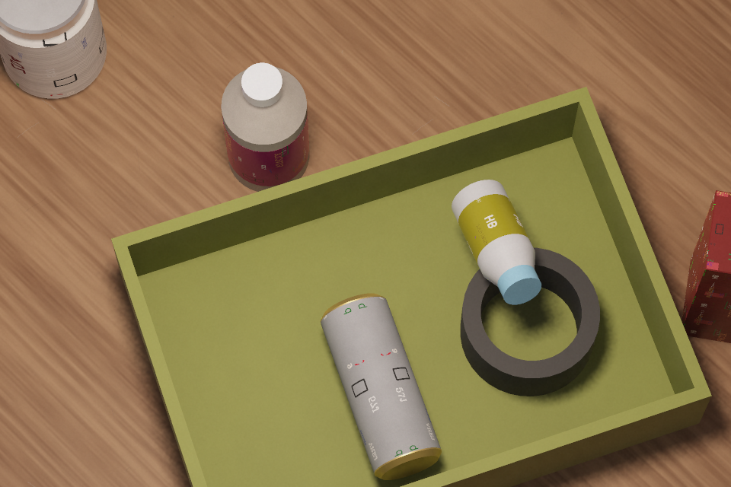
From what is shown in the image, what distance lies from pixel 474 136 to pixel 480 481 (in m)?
0.265

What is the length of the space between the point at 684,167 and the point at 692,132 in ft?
0.100

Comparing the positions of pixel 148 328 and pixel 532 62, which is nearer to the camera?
pixel 148 328

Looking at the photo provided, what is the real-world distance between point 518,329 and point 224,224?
0.787ft

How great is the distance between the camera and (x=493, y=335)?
6.479 ft

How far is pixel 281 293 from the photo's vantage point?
198.6 centimetres

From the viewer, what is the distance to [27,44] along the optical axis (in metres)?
1.944

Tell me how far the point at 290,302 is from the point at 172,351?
98mm

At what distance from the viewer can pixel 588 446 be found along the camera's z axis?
1.900m

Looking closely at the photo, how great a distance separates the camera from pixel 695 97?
2.045 m

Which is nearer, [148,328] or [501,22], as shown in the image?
[148,328]

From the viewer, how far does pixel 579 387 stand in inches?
77.21

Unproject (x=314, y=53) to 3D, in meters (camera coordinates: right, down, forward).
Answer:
(-0.041, -0.152, 2.057)

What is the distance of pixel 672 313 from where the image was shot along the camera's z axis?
190.6 centimetres

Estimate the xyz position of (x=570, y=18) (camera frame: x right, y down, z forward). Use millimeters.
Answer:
(165, -181, 2068)

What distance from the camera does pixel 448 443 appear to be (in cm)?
194.6
